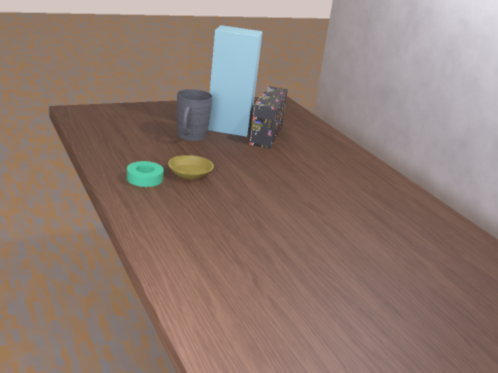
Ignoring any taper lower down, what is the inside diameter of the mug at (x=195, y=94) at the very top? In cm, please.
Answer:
approximately 7 cm
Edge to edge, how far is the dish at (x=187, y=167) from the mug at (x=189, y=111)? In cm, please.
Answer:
approximately 8 cm
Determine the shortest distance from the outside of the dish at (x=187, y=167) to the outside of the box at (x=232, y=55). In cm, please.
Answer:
approximately 18 cm
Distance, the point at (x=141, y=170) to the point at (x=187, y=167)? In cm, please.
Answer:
approximately 9 cm
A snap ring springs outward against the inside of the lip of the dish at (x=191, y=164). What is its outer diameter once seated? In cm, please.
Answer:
approximately 8 cm
